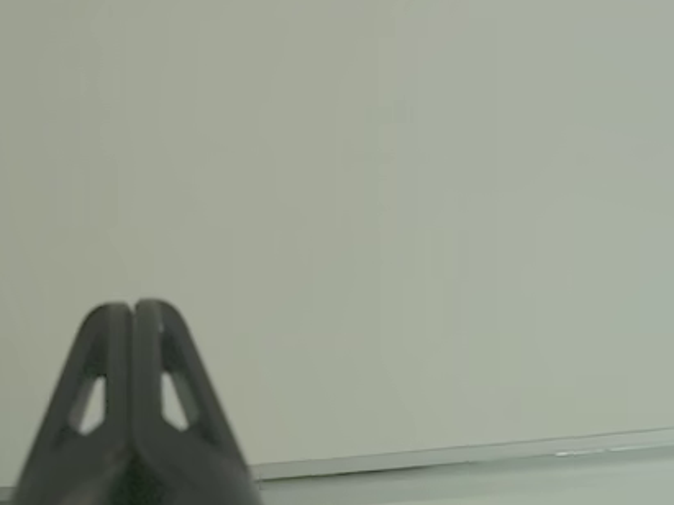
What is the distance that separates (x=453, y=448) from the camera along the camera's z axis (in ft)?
3.121

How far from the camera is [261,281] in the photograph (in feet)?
2.593

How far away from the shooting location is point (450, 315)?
85.3 cm

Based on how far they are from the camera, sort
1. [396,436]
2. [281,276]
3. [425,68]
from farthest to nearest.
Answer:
[396,436], [281,276], [425,68]

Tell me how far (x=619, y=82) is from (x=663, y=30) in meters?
0.052

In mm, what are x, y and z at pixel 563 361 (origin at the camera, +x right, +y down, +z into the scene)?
(231, 115, 908)

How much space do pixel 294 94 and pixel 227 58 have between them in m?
0.067

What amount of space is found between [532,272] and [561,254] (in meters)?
0.031

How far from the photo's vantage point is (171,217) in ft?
2.410

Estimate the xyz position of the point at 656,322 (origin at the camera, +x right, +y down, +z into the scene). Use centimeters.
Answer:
(31.8, 7.2, 90.1)

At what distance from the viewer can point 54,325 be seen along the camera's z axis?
0.769 meters

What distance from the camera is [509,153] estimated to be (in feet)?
2.524

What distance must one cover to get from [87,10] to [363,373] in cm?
46.7

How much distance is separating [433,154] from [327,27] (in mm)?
156

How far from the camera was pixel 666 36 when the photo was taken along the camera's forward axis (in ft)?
2.430

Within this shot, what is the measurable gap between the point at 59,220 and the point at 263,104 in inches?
8.45

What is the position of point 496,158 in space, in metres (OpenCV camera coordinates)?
(0.138, -0.084, 0.768)

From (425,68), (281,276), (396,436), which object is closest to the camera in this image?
(425,68)

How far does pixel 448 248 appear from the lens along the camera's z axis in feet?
2.658

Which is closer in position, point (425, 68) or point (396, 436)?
point (425, 68)

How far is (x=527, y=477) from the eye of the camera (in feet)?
3.190

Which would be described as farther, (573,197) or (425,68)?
(573,197)

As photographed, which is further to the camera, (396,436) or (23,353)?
(396,436)
